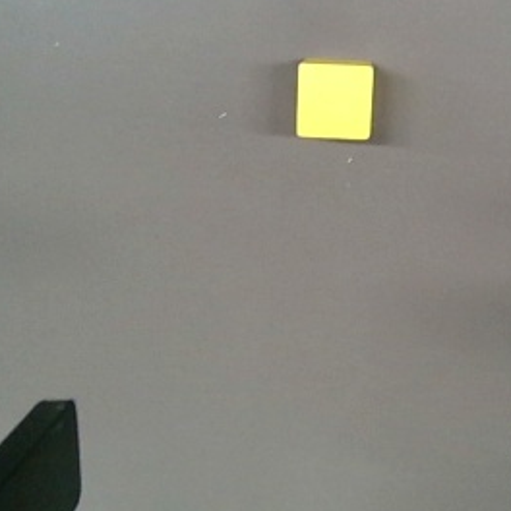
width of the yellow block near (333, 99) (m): 0.052
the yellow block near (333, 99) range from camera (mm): 505
